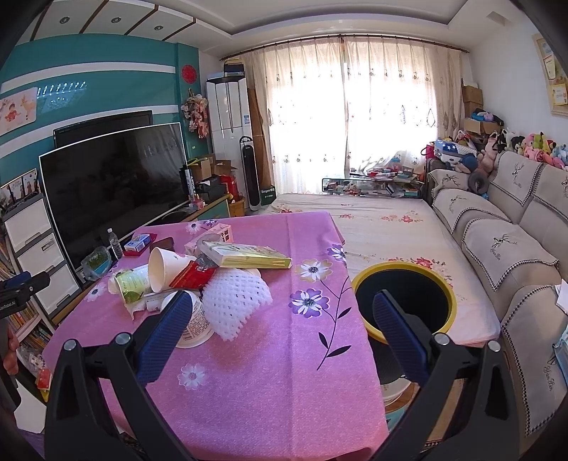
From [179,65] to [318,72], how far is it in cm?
175.7

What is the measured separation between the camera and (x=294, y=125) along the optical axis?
2703 mm

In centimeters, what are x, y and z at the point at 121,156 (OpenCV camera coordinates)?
(-129.1, -61.3, 133.8)

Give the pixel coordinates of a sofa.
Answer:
(504, 240)

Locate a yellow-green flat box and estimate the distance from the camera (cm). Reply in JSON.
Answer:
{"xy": [249, 257], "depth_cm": 34.8}

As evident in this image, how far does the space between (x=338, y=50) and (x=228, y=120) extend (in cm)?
173.5

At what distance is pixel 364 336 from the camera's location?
263 mm

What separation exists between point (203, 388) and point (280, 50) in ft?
10.980

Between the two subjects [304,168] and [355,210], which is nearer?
[355,210]

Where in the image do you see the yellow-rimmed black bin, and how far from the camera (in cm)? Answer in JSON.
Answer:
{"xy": [404, 297], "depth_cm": 46.4}

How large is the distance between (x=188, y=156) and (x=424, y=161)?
292.9cm

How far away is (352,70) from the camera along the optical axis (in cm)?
211.2

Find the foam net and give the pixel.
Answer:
(234, 301)

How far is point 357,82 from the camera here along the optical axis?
2.169 m

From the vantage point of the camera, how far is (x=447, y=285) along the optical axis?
0.358m

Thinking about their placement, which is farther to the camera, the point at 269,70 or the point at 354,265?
the point at 269,70

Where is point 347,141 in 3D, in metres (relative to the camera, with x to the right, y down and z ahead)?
(0.861, -1.193, 2.620)

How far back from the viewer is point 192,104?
83.30 inches

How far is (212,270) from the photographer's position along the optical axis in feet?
1.110

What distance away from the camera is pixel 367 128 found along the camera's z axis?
7.998ft
